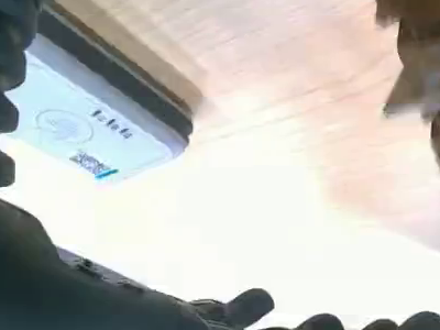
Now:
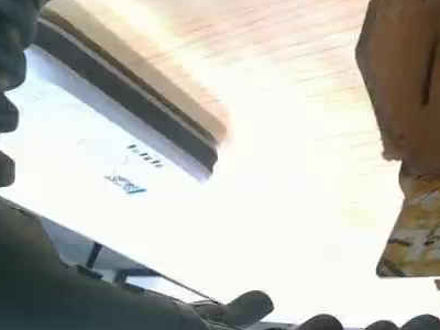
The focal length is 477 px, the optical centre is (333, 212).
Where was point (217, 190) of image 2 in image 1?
[191, 173]
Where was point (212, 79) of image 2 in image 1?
[181, 30]
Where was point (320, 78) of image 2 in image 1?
[298, 15]
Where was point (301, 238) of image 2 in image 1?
[291, 225]
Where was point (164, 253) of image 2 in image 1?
[148, 261]
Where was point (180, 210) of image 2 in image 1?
[161, 204]
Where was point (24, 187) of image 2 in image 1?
out of view
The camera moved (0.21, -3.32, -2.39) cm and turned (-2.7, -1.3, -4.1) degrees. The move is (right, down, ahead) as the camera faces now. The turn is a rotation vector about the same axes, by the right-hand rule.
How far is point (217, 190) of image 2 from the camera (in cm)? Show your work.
Same point in image 1: (191, 173)
Lens distortion: small
Without the rotation = (191, 173) rotated by (2.7, 1.3, 4.1) degrees = (206, 141)
Shift in y = 141 - 190 = -49 px
Pixels from centre = 141 - 212 = -71 px
Depth = (focal length × move down - pixels from centre × move ahead) / shift = (477 × (-3.32) - (-71) × (-2.39)) / (-49) = (-1583.64 - 169.69) / (-49) = -1753.33 / (-49) = 35.8 cm
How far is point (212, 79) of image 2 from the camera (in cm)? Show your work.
Same point in image 1: (181, 30)
Lens distortion: small
Without the rotation = (181, 30) rotated by (2.7, 1.3, 4.1) degrees = (204, -5)
Shift in y = -5 - 79 = -84 px
Pixels from centre = -5 - 212 = -217 px
Depth = (focal length × move down - pixels from centre × move ahead) / shift = (477 × (-3.32) - (-217) × (-2.39)) / (-84) = (-1583.64 - 518.63) / (-84) = -2102.27 / (-84) = 25.0 cm
